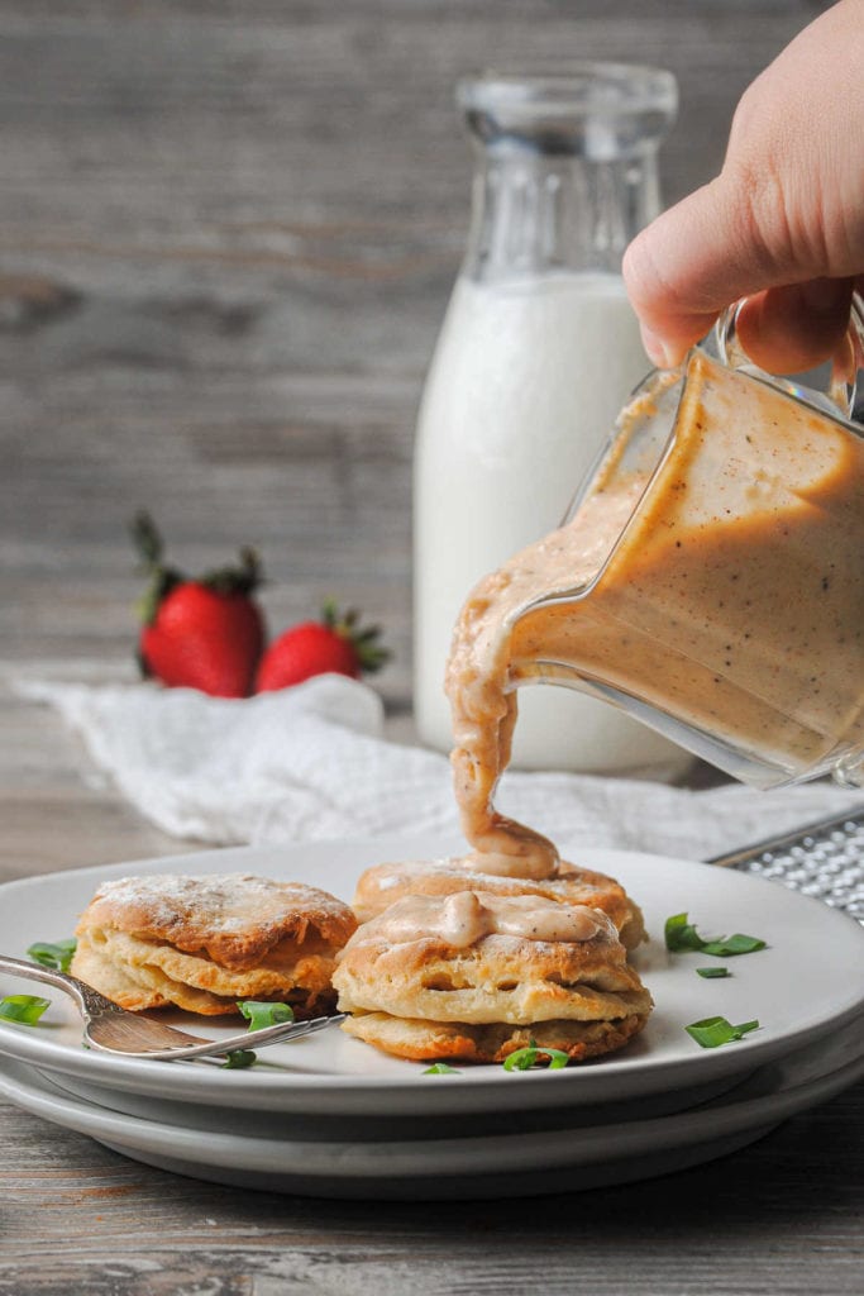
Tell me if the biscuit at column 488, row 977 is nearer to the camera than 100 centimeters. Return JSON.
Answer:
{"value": true}
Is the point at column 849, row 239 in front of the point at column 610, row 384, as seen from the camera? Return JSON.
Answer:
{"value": true}
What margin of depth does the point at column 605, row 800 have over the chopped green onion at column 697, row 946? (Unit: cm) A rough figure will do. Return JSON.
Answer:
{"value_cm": 15}
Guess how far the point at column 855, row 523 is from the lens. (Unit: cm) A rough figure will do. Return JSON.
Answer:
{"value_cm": 49}
